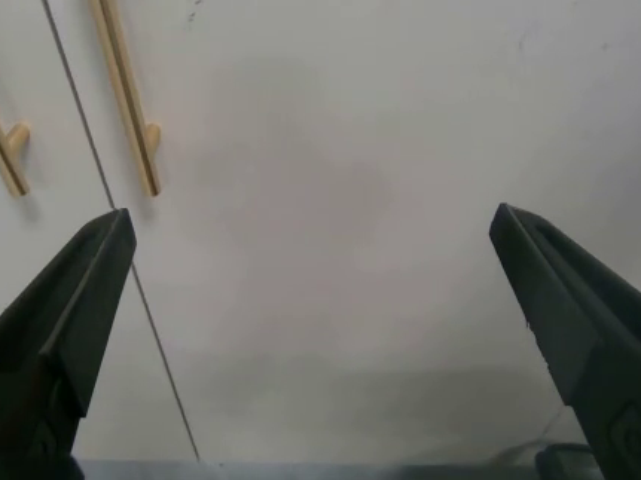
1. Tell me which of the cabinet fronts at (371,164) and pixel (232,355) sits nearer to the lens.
Measured from the camera, the closer of the cabinet fronts at (371,164) and pixel (232,355) is the cabinet fronts at (371,164).
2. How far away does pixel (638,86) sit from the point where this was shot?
The distance between the camera and pixel (638,86) comes out to 261 millimeters.
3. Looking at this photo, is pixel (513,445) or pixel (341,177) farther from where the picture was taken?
Seen from the camera, of pixel (513,445) and pixel (341,177) the further one is pixel (513,445).
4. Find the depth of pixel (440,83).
Relative to the camera, pixel (440,83) sits at a depth of 251 millimeters.
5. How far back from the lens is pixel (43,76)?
From the lens, pixel (43,76) is about 232 millimeters away.
